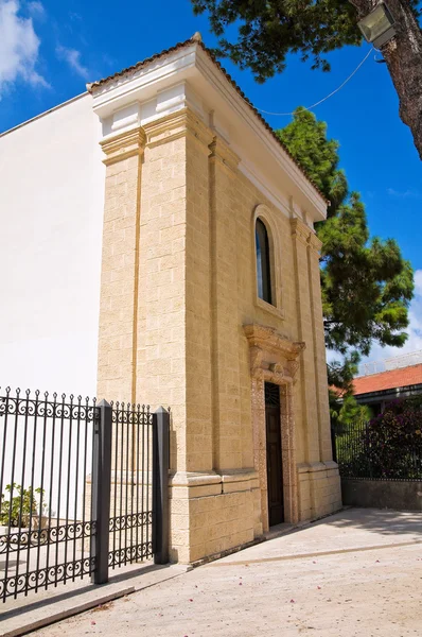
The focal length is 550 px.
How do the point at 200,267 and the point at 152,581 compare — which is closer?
the point at 152,581

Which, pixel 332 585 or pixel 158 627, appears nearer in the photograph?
pixel 158 627

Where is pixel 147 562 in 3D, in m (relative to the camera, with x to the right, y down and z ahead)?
(-0.77, 2.96, 6.66)

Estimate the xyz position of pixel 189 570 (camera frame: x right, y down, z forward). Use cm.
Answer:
(-25, 295, 642)

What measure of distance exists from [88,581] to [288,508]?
5125mm

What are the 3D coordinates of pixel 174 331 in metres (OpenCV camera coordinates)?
(-0.49, 0.18, 7.35)

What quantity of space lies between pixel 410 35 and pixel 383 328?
39.3ft

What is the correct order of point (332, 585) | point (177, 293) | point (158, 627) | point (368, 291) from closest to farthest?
point (158, 627) < point (332, 585) < point (177, 293) < point (368, 291)

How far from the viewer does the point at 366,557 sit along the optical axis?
710 centimetres

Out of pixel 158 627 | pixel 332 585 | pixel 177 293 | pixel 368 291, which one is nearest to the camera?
pixel 158 627

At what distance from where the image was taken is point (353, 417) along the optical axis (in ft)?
54.4

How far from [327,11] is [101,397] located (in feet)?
22.3

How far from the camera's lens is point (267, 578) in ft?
20.1

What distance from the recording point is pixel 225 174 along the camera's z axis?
359 inches

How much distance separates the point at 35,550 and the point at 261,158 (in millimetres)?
7853

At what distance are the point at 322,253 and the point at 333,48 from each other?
771 cm

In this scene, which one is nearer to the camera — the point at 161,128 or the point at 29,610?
the point at 29,610

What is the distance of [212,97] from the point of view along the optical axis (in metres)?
8.63

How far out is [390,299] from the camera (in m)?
17.7

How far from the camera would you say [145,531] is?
266 inches

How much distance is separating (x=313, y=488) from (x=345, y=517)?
93 cm

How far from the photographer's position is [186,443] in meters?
6.93

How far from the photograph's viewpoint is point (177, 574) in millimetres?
6199
